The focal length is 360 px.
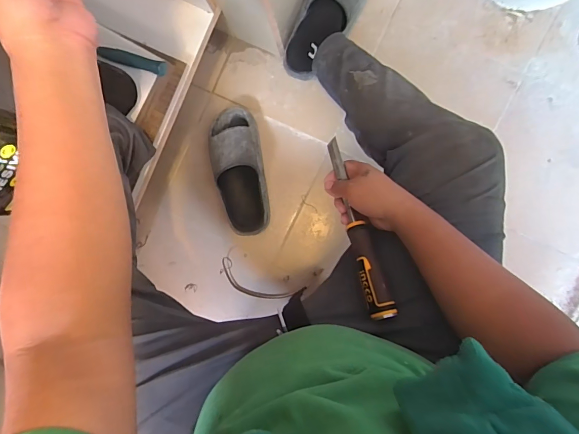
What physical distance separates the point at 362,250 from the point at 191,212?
506mm

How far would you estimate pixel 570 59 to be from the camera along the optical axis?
74.5 cm

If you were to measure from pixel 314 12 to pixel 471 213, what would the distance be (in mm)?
516

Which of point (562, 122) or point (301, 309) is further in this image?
point (562, 122)

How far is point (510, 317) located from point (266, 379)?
26.0cm

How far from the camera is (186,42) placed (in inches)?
27.15

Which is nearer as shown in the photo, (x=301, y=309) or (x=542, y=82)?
(x=301, y=309)

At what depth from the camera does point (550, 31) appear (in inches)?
29.31

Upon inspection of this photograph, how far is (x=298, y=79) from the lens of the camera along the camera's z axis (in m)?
0.794

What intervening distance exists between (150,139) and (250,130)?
21.1cm

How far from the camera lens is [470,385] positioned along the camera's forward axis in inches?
9.59

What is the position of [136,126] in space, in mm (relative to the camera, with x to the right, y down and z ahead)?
(-277, -163, 637)

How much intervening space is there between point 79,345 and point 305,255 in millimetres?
584

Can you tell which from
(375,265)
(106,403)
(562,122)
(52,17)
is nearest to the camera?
(106,403)

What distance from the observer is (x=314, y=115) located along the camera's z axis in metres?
0.805

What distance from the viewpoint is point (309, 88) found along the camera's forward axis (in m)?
0.793

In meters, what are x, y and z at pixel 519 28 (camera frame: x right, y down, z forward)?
(0.478, -0.395, 0.759)

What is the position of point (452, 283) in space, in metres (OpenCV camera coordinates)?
(0.188, 0.077, 0.417)

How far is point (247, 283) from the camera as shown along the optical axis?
2.727 feet

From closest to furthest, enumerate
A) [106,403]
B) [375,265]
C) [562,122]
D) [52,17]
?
[106,403] → [52,17] → [375,265] → [562,122]

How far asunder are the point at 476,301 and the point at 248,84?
657mm

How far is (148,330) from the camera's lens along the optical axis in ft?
1.589

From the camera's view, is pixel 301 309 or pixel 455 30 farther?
pixel 455 30
